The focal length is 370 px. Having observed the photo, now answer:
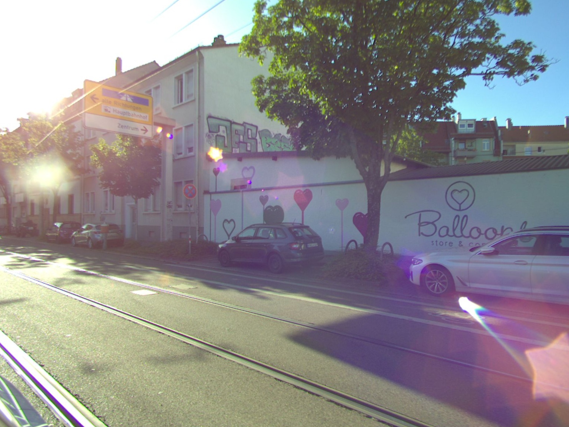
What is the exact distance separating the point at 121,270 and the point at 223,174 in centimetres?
901

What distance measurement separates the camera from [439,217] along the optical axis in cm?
1130

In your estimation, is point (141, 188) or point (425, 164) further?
point (141, 188)

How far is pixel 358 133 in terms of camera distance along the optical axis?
399 inches

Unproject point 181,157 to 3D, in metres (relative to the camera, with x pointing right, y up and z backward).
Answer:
(-6.01, 3.22, -22.09)

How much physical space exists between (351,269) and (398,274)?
4.44 feet

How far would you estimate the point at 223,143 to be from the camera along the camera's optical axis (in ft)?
69.8

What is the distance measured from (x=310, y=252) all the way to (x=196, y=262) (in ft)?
19.1

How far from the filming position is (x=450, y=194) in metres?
11.1

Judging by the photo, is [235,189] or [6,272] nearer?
[6,272]

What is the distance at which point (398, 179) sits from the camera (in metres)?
13.9

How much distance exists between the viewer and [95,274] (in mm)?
10515

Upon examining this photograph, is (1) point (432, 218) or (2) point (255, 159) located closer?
(1) point (432, 218)

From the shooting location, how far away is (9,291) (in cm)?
807

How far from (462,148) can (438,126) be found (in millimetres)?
55274

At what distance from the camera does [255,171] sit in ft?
58.7

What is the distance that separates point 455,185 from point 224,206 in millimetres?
11451

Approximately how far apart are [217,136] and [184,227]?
5446 mm

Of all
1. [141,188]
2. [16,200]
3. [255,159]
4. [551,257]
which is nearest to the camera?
[551,257]

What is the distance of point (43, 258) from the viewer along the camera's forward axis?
1568 cm

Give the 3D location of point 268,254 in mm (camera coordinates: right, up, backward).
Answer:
(-476, -1229, -11432)

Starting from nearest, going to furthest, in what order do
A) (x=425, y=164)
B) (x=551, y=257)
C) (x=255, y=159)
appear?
(x=551, y=257)
(x=425, y=164)
(x=255, y=159)

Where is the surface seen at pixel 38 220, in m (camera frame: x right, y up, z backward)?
(-27.01, -0.79, -42.06)
